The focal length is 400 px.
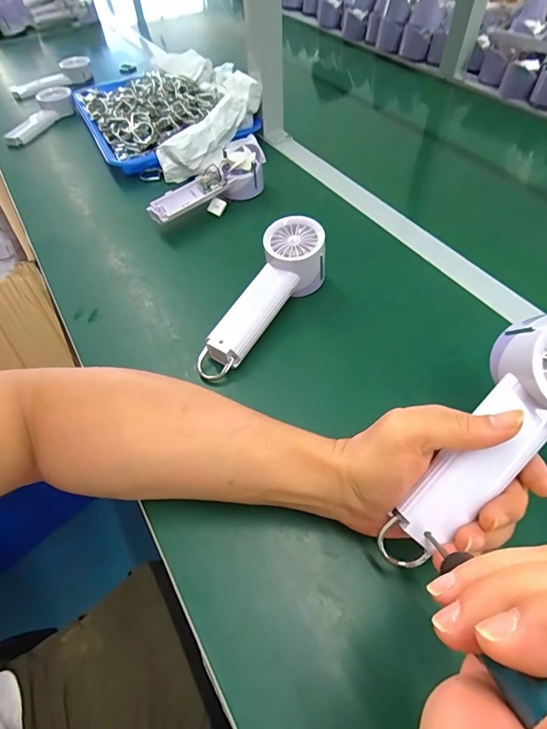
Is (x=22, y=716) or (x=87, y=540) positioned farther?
(x=87, y=540)

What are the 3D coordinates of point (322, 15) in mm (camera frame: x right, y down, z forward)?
(126, -895, 1032)

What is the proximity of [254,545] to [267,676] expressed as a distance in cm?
7.8

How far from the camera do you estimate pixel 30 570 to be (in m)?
1.013

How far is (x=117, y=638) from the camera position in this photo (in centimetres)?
40.3

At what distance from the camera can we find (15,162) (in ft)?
2.291

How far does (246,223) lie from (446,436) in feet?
1.409

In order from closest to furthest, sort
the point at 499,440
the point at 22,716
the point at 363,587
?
the point at 499,440
the point at 363,587
the point at 22,716

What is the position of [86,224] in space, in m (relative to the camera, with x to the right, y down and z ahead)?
(-0.258, -0.194, 0.558)

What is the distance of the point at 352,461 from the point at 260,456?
0.063 m

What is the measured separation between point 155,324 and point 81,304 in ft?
0.330

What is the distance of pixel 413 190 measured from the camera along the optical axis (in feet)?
3.456

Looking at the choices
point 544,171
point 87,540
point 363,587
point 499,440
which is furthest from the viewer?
point 87,540

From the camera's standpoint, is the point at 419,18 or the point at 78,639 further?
the point at 419,18

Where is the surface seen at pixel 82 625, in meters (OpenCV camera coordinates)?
(-0.205, 0.280, 0.434)

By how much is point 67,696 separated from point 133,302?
0.388 meters

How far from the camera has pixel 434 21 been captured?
2.693 ft

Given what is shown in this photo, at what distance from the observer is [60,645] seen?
1.366 feet

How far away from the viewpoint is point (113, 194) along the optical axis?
605mm

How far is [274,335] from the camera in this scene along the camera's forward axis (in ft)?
1.360

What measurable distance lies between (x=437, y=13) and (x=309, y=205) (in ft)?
1.990

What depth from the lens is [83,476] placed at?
291 mm

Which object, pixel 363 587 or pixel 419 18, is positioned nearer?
pixel 363 587
